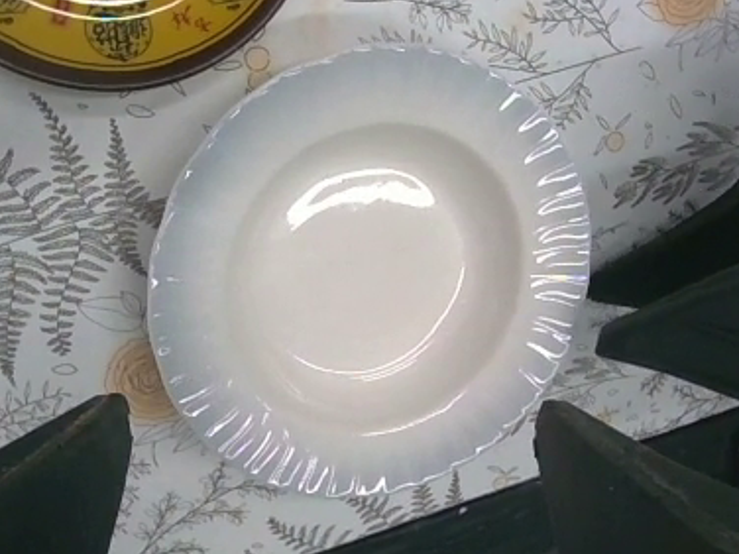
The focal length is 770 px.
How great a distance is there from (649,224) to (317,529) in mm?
219

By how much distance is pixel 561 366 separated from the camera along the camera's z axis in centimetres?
38.8

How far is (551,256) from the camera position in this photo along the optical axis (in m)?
0.337

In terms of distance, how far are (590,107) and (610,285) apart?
82 mm

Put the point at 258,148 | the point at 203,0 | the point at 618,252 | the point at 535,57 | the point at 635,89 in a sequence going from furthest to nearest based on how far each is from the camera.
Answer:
the point at 618,252
the point at 635,89
the point at 535,57
the point at 258,148
the point at 203,0

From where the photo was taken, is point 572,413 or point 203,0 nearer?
point 572,413

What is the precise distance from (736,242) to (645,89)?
79mm

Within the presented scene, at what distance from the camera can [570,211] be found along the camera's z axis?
1.077 ft

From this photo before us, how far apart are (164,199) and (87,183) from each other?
0.094ft

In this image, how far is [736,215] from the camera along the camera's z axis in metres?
0.339

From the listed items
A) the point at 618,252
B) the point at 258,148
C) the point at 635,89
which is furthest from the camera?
the point at 618,252

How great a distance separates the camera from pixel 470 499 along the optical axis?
394 millimetres

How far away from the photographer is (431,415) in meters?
0.361

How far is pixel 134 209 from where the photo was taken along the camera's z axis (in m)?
0.293

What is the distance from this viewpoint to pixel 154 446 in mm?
323

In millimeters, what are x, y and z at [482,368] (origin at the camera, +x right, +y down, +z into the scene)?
(53, 43, 365)

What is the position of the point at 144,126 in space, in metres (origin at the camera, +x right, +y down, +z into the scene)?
(-0.083, -0.055, 0.285)

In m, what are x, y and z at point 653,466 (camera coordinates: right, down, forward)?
(0.039, 0.026, 0.106)

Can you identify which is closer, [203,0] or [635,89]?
[203,0]

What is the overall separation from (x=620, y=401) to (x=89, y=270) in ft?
0.905

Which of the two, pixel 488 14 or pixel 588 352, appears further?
pixel 588 352

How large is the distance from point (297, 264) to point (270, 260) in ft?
0.039

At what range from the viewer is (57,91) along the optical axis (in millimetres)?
272
